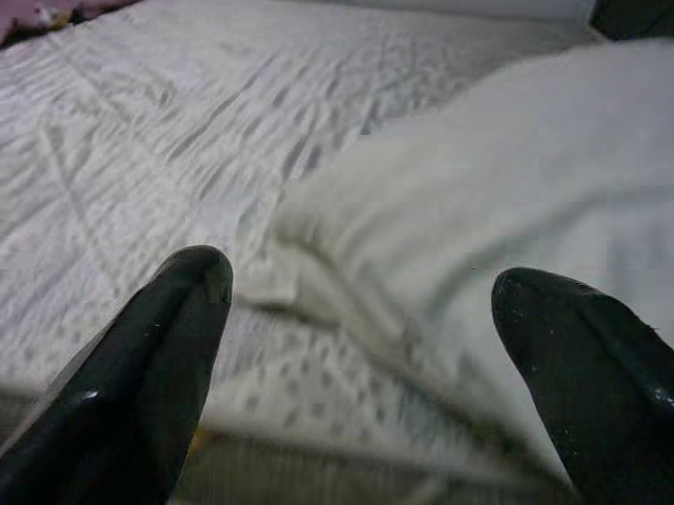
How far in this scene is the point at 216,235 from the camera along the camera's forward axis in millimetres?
402

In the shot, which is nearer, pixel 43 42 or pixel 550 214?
pixel 550 214

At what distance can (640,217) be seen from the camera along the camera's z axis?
0.191 m

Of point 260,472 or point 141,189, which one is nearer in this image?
point 260,472

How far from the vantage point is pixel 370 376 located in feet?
0.961

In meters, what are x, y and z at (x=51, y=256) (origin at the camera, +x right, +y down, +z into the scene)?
(-0.250, 0.005, 0.370)

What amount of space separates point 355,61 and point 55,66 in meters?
0.544

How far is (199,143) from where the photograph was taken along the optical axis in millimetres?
546

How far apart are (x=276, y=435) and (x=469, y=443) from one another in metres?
0.118

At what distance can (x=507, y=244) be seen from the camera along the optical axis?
0.205 m

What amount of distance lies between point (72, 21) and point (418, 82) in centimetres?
81.8

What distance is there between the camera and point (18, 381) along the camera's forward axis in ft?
0.911

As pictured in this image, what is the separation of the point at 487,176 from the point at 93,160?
0.464m

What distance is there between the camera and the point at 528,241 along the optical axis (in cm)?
20.1

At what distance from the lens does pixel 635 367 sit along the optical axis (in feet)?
0.201

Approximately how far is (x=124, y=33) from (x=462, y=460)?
1.065 m

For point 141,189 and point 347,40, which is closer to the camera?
point 141,189

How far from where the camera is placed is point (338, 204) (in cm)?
27.8

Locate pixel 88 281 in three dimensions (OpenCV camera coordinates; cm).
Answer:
(-20.4, 2.6, 34.8)

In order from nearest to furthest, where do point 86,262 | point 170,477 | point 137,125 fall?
point 170,477
point 86,262
point 137,125

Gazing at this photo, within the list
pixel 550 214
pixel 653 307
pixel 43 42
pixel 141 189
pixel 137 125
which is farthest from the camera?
pixel 43 42

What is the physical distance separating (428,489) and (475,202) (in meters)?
0.169

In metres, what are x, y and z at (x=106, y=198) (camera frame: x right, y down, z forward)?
(-0.240, -0.054, 0.441)
